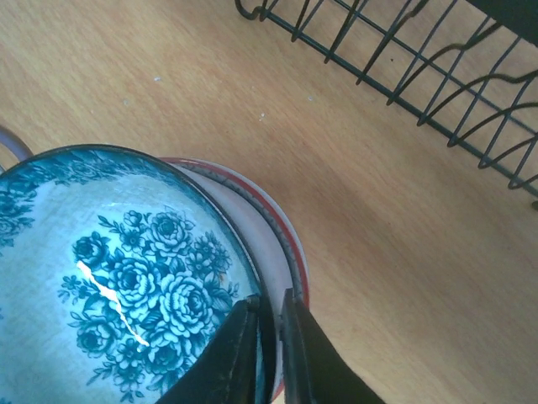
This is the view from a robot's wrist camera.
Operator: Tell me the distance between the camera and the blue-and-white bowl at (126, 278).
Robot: 5 inches from the camera.
